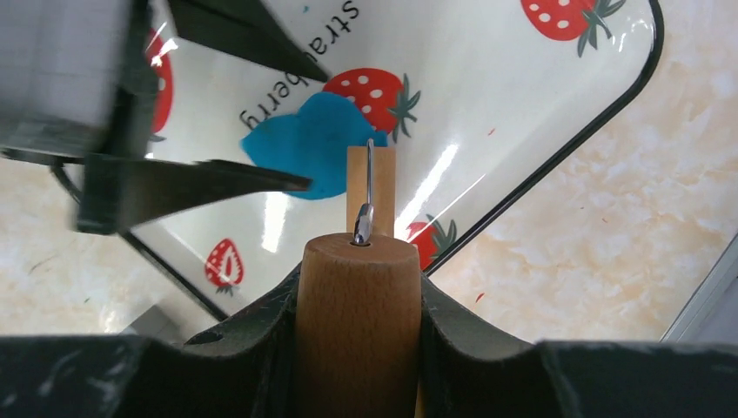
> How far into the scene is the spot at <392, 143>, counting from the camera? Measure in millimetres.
Around 259 millimetres
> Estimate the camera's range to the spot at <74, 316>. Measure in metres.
Around 0.315 metres
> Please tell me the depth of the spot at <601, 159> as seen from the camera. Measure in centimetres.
Around 25.6 centimetres
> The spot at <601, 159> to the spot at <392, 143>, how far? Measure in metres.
Around 0.144 metres
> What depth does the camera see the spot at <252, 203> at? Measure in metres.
Around 0.276 metres
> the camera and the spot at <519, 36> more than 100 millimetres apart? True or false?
True
